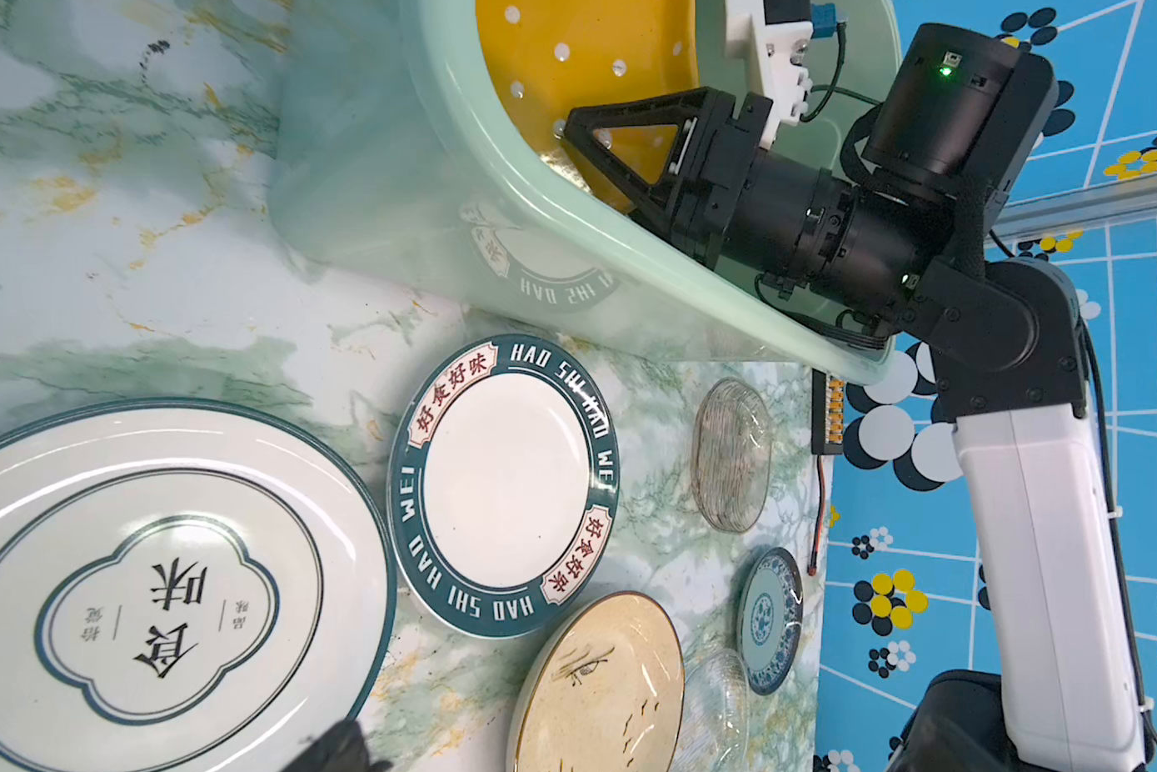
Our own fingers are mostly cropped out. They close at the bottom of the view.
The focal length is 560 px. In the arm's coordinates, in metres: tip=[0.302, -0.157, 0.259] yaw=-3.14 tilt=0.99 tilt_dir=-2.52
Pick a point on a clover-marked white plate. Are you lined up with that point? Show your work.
Clover-marked white plate: pixel (89, 634)
Going straight down, the gripper lands at: (201, 568)
Error right in the picture ≈ -0.034 m
Error up in the picture ≈ -0.020 m
Picture right, in the arm's axes = (cos(yaw), sin(yaw)) = (cos(-3.14), sin(-3.14)) = (-1.000, -0.002)
Picture up, in the arm's axes = (-sin(yaw), cos(yaw)) = (0.002, -1.000)
Move = error right × picture right + error up × picture up = -0.034 × (-1.000, -0.002) + (-0.020) × (0.002, -1.000) = (0.034, 0.020) m
Target = tip + move = (0.302, -0.157) + (0.034, 0.020) = (0.336, -0.137) m
Length of the move = √(0.034² + 0.020²) = 0.039 m
Lined up (within 0.02 m)? 0.039 ≥ 0.02, so no
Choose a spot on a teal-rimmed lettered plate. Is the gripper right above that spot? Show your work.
Teal-rimmed lettered plate: pixel (506, 450)
Going straight down, the gripper lands at: (201, 568)
Error right in the picture ≈ 0.160 m
Error up in the picture ≈ 0.048 m
Picture right, in the arm's axes = (cos(yaw), sin(yaw)) = (cos(-3.14), sin(-3.14)) = (-1.000, -0.002)
Picture up, in the arm's axes = (-sin(yaw), cos(yaw)) = (0.002, -1.000)
Move = error right × picture right + error up × picture up = 0.160 × (-1.000, -0.002) + 0.048 × (0.002, -1.000) = (-0.160, -0.048) m
Target = tip + move = (0.302, -0.157) + (-0.160, -0.048) = (0.142, -0.205) m
Length of the move = √((-0.160)² + (-0.048)²) = 0.167 m
Lined up (within 0.02 m)? 0.167 ≥ 0.02, so no
